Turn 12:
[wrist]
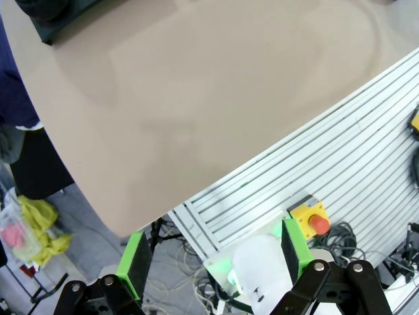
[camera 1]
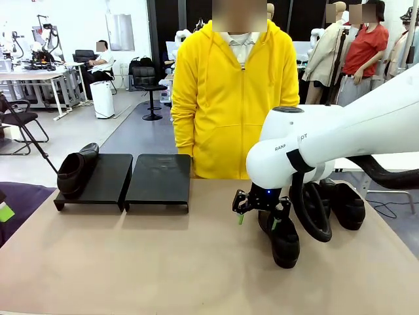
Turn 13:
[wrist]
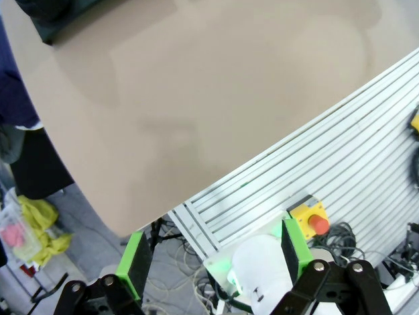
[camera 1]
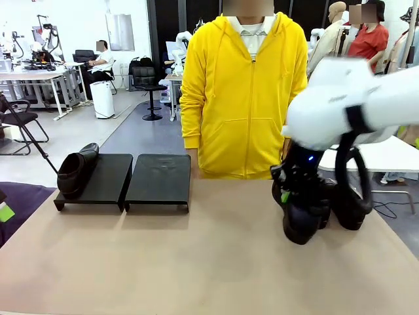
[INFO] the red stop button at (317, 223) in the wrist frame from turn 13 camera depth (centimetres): 48
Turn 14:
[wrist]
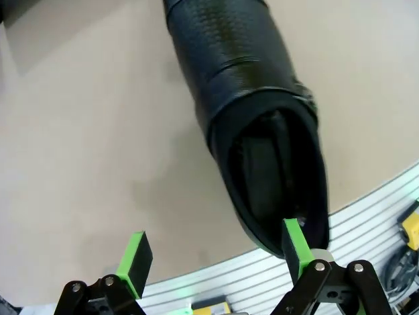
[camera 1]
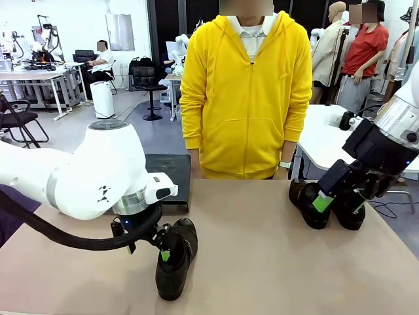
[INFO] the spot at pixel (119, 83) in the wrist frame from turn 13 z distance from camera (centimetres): 36
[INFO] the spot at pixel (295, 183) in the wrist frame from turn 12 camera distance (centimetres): 57
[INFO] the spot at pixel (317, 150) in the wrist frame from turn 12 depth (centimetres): 56
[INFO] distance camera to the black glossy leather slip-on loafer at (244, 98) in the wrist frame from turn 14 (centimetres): 12
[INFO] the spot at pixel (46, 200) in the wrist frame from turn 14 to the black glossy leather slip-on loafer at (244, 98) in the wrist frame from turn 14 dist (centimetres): 24
